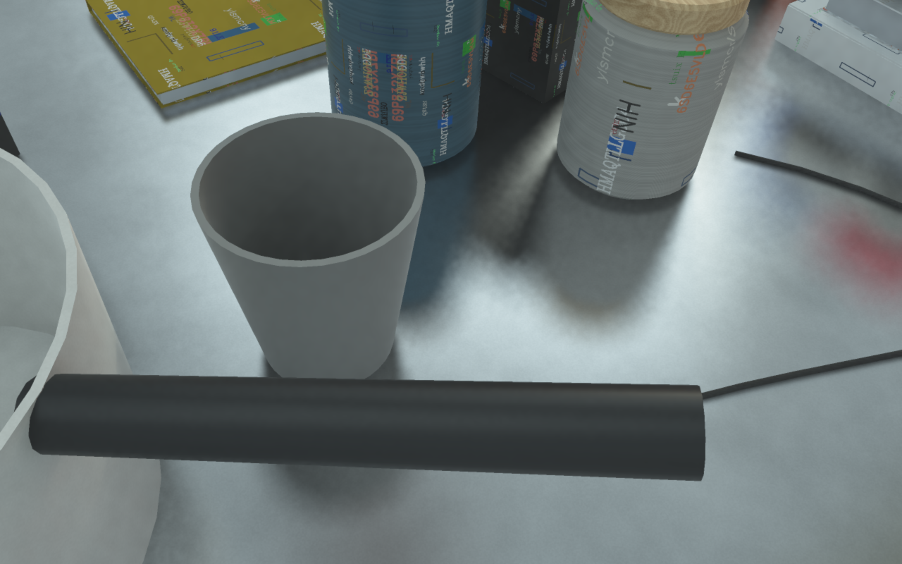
A string stretched from the cup seen at (x=313, y=215) to point (x=330, y=498) would measure 12 cm.
The range from the camera to point (x=762, y=285) is 39 cm.
The range from the camera to the cup seen at (x=313, y=215) is 35 cm.
Of point (x=263, y=300) and point (x=631, y=432), the more distant from the viewpoint is point (x=263, y=300).
The distance from the camera to point (x=330, y=498) comes out to 31 cm.
